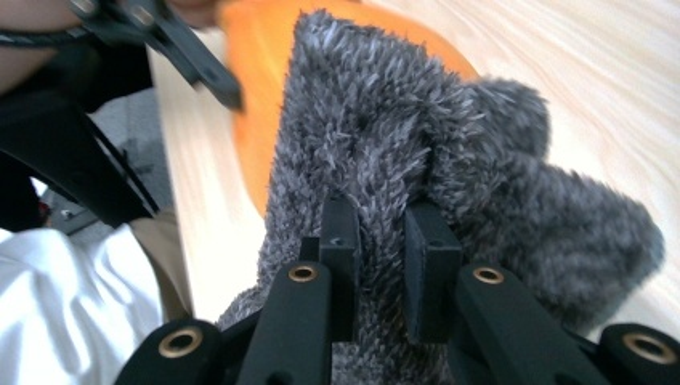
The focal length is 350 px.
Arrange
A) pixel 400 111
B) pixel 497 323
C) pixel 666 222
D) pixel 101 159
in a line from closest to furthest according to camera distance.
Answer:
pixel 497 323 → pixel 400 111 → pixel 666 222 → pixel 101 159

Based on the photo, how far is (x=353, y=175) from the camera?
0.086 m

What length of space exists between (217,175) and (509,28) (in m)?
0.245

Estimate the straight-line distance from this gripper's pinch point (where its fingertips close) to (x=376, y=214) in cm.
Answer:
2.7

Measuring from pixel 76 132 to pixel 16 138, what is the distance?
51 millimetres

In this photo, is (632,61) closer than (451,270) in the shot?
No

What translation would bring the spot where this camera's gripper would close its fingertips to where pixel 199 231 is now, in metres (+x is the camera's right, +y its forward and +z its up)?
(-0.102, 0.120, -0.020)

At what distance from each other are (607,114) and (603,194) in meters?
0.154

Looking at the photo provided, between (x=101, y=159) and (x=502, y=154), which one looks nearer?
(x=502, y=154)

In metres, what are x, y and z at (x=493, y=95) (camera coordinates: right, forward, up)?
(0.039, 0.089, 0.025)

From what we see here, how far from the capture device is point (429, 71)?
0.079 metres

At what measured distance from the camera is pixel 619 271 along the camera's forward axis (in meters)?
0.088

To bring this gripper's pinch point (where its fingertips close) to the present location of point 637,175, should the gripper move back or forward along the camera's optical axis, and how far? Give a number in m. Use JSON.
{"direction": "forward", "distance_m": 0.067}

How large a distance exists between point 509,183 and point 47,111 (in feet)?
1.343

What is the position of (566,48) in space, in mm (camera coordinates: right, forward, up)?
(155, 237, 98)

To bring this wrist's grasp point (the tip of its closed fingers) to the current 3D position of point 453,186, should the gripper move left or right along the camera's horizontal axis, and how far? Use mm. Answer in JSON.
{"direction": "right", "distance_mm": 19}

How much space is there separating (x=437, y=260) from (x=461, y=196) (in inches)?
0.89

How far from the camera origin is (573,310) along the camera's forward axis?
0.299ft

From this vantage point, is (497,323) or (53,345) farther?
(53,345)

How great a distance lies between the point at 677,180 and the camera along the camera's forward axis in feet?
0.569

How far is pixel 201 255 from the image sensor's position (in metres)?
0.222

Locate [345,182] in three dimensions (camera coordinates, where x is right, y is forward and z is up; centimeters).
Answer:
(0.1, 8.7, 0.3)

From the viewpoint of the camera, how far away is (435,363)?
9.0cm

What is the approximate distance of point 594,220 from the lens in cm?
8.7

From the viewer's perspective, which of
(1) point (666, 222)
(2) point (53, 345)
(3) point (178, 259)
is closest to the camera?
(1) point (666, 222)

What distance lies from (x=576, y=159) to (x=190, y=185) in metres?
0.252

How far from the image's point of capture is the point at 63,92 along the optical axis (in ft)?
1.044
